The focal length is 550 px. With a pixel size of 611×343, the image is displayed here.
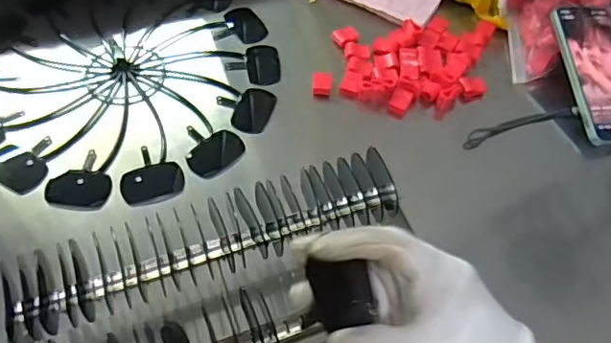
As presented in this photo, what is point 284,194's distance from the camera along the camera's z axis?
0.53 m

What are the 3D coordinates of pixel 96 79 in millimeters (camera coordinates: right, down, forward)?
(-226, -100, 589)

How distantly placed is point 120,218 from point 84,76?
18.2 cm

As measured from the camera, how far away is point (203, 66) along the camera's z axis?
0.61m

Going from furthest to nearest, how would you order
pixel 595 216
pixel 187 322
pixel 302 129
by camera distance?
1. pixel 595 216
2. pixel 302 129
3. pixel 187 322

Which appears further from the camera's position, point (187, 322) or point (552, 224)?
point (552, 224)

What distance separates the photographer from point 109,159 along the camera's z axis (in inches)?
21.06

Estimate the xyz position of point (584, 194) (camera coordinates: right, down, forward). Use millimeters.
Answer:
(564, 46, 1126)

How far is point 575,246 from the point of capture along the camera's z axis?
1149mm

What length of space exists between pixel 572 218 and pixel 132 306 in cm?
95.2

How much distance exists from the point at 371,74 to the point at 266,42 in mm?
130

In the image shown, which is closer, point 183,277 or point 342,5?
point 183,277

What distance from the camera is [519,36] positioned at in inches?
25.17

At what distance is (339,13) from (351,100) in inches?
6.14

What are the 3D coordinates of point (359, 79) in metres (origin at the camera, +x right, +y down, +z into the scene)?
(0.058, -0.100, 0.592)

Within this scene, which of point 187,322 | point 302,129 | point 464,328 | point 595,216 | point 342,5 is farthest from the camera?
point 595,216

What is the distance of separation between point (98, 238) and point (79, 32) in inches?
10.16

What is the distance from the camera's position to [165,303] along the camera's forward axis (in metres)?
0.52

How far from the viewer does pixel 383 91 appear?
582 mm

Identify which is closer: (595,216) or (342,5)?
(342,5)

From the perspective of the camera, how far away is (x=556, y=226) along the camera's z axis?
1.15 metres

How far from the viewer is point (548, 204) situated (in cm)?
115.8

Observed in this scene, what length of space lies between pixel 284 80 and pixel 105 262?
26.3 cm
